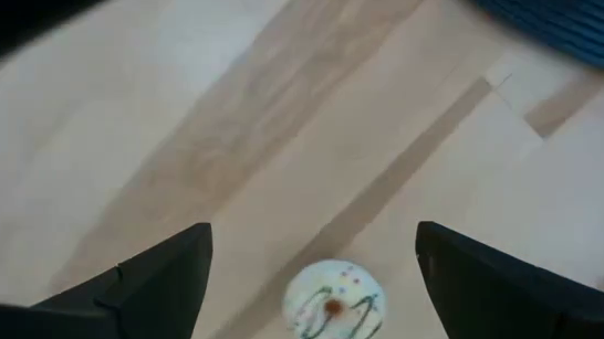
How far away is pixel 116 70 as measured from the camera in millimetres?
184

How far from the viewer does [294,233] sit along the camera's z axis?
0.193 m

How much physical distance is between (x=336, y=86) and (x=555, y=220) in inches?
5.07

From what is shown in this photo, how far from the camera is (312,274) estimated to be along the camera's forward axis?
18.6cm

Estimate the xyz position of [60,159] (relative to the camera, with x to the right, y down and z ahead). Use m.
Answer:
(-0.136, -0.006, 0.193)

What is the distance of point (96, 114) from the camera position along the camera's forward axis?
188mm

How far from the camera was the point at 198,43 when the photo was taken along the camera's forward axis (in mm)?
180

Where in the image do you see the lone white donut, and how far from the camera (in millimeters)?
(332, 308), 183 millimeters

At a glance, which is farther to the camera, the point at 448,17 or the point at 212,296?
the point at 212,296

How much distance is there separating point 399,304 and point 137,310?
0.164m

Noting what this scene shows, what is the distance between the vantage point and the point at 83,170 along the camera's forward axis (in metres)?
0.193

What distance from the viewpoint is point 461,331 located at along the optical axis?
8.5 centimetres

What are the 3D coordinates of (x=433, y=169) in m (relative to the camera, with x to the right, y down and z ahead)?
(0.066, 0.000, 0.184)

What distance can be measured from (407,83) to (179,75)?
115mm

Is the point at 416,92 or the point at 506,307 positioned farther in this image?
the point at 416,92

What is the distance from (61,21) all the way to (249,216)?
0.467 feet

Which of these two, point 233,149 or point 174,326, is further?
point 233,149

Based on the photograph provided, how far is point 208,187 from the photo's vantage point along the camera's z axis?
191 millimetres
